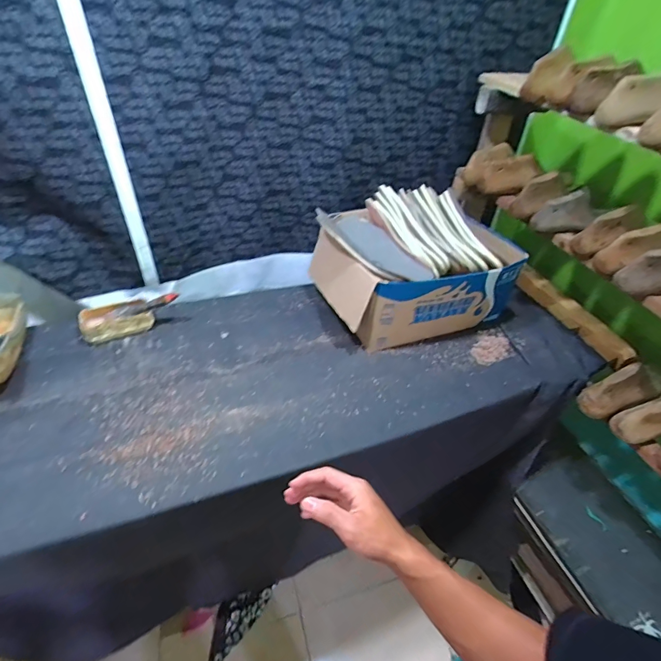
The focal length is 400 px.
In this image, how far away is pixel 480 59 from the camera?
1007 mm

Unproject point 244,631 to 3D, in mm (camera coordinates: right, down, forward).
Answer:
(-258, 903, 1202)

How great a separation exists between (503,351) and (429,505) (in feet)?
1.97

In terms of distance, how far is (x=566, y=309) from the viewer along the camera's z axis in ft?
3.32

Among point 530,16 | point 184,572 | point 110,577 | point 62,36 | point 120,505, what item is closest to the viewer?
point 120,505

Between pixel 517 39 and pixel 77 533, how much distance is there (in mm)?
1396

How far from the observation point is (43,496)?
0.58 metres

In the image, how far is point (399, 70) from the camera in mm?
949

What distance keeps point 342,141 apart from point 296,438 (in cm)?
73.5

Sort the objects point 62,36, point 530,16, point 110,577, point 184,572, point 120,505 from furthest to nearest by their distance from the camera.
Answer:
point 530,16, point 184,572, point 110,577, point 62,36, point 120,505

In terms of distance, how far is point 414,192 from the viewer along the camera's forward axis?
90.1 cm

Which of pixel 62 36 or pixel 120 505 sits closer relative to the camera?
pixel 120 505

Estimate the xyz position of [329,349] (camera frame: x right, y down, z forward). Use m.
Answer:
(-0.002, 0.041, 0.841)

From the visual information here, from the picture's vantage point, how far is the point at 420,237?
2.730 feet

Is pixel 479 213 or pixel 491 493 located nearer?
pixel 491 493

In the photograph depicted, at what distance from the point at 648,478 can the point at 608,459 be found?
0.09 m

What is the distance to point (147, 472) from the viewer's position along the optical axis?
605 millimetres

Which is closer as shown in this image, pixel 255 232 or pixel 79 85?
pixel 79 85

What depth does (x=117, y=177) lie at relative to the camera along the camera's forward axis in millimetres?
838

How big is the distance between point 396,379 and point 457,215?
1.319 feet

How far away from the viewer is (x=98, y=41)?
71.5 centimetres

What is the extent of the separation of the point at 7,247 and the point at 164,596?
0.85 meters

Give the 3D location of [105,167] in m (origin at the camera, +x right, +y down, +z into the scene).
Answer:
(-0.460, -0.333, 0.817)
